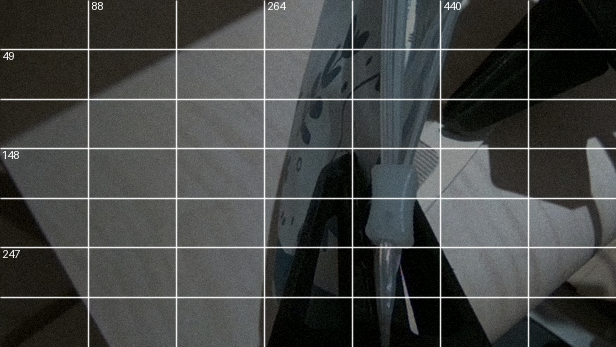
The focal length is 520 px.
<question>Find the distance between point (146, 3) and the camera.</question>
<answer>28.4 cm</answer>
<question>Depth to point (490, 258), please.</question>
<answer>24.5 cm</answer>
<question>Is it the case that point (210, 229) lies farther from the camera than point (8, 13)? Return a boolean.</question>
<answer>false</answer>
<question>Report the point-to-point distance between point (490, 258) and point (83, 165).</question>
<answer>19.7 cm</answer>
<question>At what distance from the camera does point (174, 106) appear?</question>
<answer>26.0 cm</answer>
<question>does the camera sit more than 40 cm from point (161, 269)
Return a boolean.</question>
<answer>false</answer>
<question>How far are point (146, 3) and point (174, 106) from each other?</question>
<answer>6.6 cm</answer>
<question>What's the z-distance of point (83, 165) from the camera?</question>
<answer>24.5 cm</answer>
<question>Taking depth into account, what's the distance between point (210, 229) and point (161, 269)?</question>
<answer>2.7 cm</answer>
